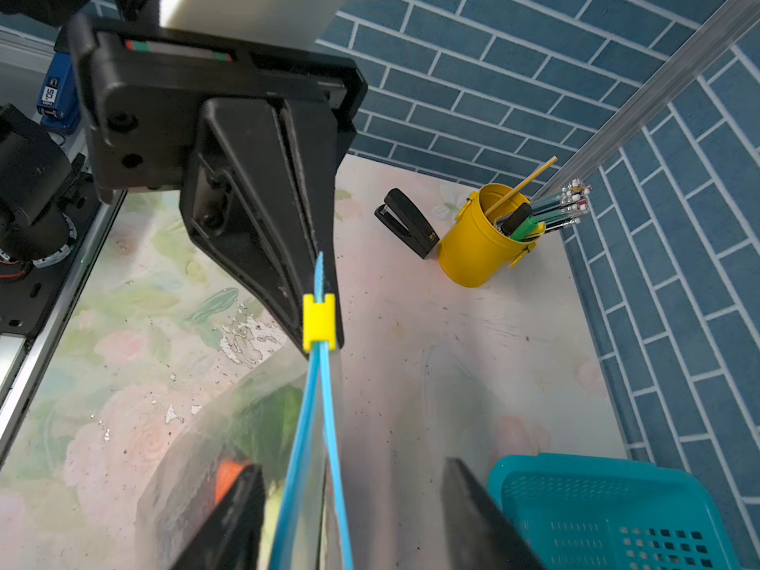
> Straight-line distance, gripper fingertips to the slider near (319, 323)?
3.9 cm away.
